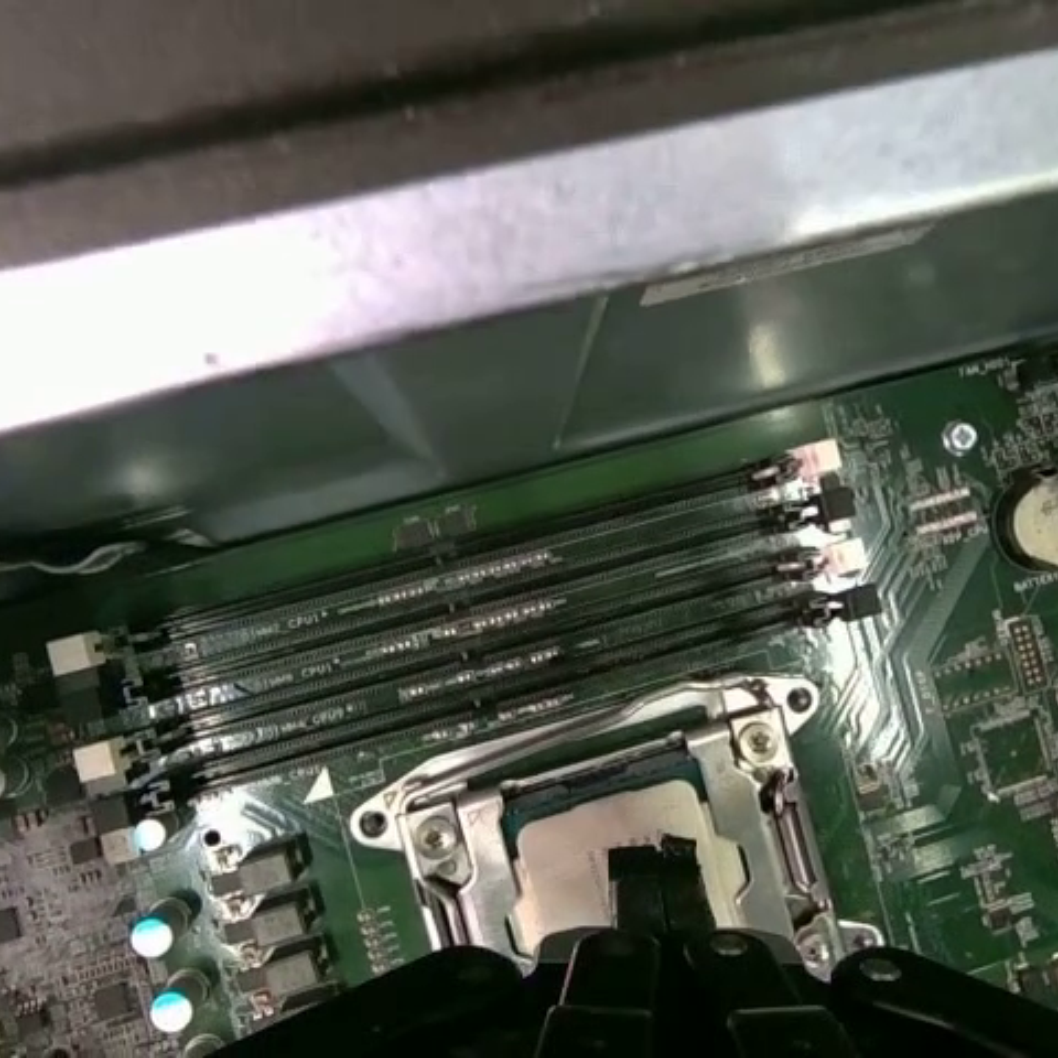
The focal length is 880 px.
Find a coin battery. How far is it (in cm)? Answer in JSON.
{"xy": [1048, 523], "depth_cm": 19.4}
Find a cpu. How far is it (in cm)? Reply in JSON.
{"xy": [560, 867], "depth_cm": 17.8}
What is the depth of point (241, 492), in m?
0.15
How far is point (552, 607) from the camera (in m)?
0.18
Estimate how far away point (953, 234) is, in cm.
9.1
